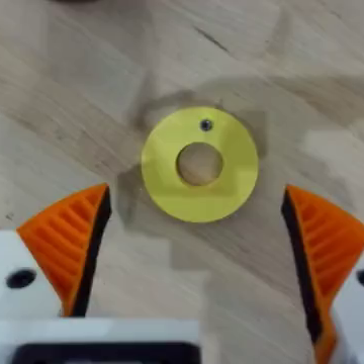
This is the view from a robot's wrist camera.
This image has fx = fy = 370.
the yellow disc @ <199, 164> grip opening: 8.8 cm.
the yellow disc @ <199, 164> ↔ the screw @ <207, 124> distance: 3.5 cm.
